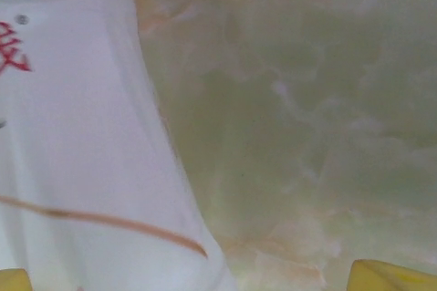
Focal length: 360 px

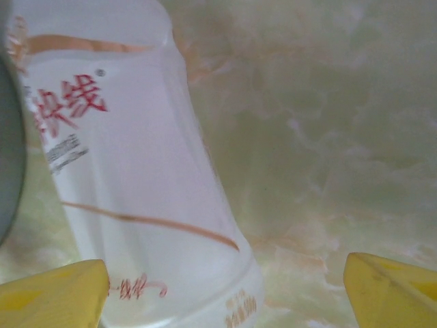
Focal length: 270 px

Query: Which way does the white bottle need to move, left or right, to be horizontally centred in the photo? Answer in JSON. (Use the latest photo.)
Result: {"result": "right"}
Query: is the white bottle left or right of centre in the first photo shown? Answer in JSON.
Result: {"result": "left"}
